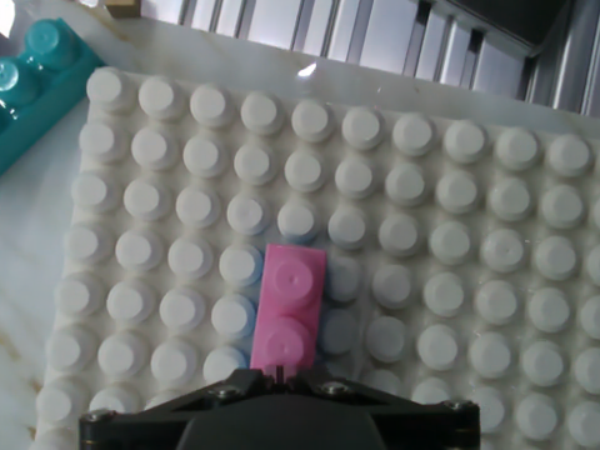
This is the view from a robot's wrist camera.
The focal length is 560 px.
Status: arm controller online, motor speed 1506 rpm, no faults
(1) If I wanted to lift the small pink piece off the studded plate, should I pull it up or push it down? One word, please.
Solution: Up
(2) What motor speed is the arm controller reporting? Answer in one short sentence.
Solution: The reported motor speed is 1506 rpm.
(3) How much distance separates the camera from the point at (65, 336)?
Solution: 33.6 centimeters
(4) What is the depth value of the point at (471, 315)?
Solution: 34.9 centimeters
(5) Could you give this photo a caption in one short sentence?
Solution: A pink toy brick sits on a white studded baseplate, just ahead of a dark gripper.
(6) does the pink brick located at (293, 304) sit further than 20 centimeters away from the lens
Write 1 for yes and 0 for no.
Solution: 1
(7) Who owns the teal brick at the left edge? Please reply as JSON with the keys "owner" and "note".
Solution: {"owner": null, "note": "The photo doesn't show who owns the teal brick."}
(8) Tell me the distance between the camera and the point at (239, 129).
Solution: 35.6 centimeters
